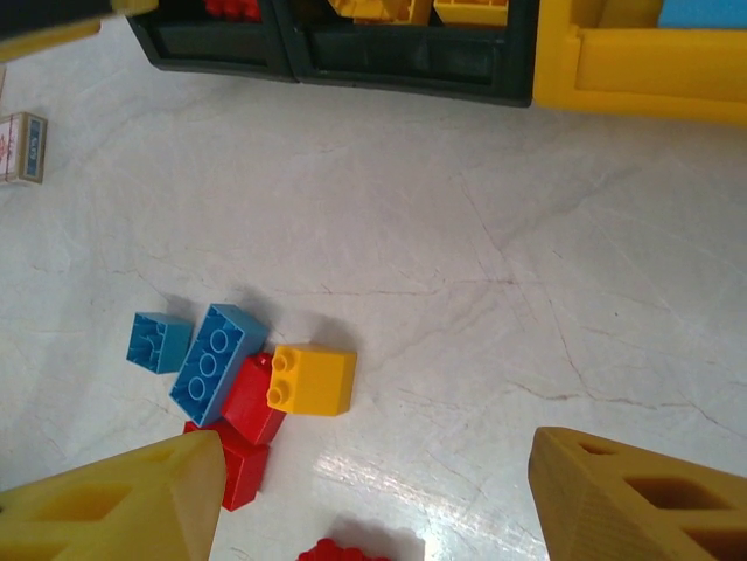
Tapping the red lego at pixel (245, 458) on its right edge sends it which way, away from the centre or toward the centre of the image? away from the centre
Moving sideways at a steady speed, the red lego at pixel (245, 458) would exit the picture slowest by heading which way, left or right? right
